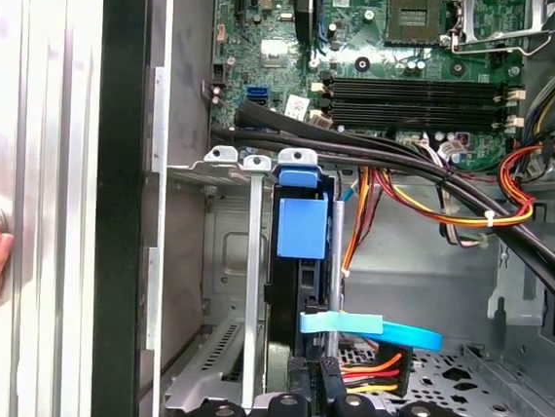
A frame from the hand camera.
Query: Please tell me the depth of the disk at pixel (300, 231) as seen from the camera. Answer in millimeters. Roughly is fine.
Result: 169
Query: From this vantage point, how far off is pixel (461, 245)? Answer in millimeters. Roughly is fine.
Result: 268
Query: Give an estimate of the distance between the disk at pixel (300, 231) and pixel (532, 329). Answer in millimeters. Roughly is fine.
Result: 213
